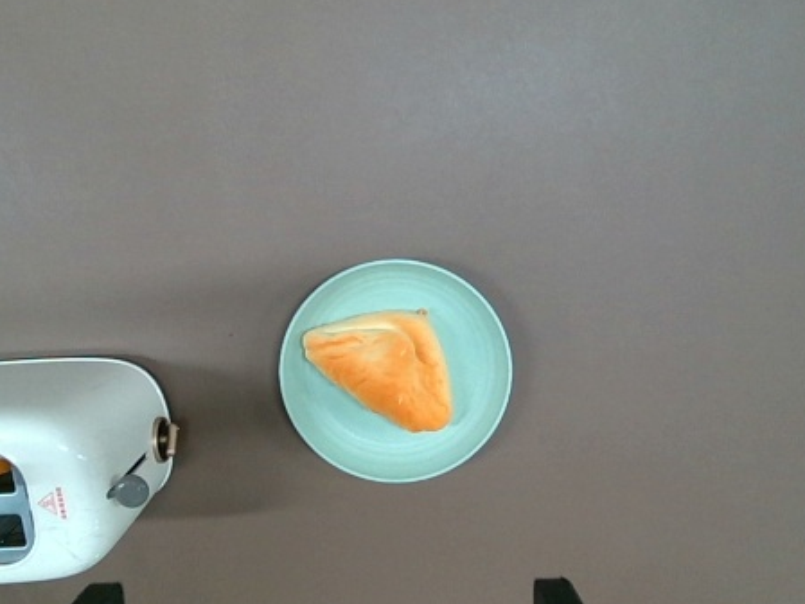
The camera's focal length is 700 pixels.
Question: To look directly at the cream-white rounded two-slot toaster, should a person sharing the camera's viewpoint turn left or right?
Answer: Left.

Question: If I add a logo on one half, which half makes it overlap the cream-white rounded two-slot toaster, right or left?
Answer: Left.

